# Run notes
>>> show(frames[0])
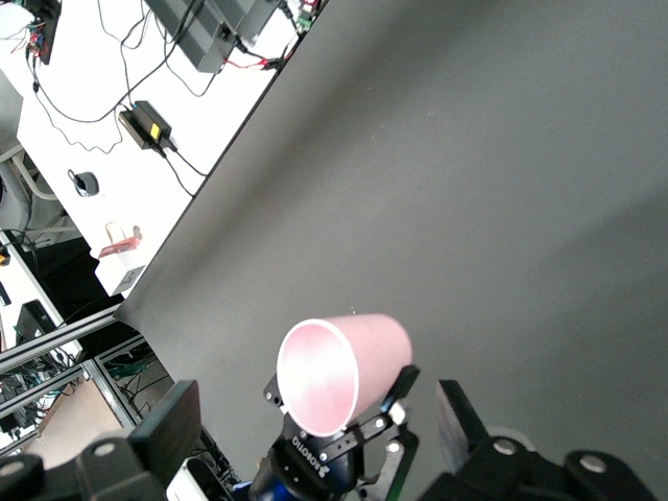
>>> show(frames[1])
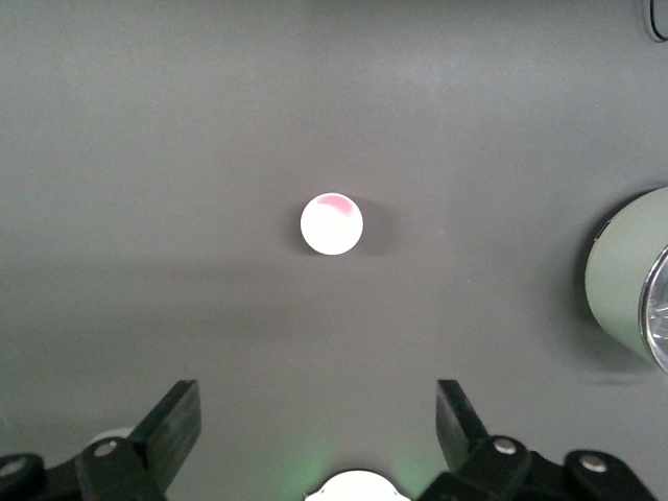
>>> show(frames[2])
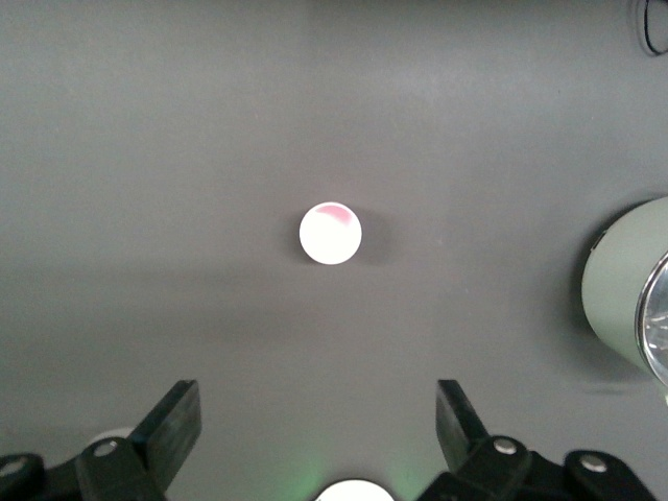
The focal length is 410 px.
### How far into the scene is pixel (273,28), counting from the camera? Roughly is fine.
about 51 centimeters

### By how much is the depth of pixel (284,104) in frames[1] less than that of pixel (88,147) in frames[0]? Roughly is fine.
57 centimeters

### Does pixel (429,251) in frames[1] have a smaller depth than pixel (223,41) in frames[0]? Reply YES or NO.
YES

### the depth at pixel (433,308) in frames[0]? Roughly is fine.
about 70 centimeters

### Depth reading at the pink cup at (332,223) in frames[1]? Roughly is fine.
about 53 centimeters

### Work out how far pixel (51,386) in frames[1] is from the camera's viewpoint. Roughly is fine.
about 65 centimeters

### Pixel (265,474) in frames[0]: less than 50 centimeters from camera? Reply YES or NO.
YES

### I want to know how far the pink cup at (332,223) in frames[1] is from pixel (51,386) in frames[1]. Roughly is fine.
about 54 centimeters

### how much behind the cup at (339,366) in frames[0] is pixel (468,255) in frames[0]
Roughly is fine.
about 29 centimeters

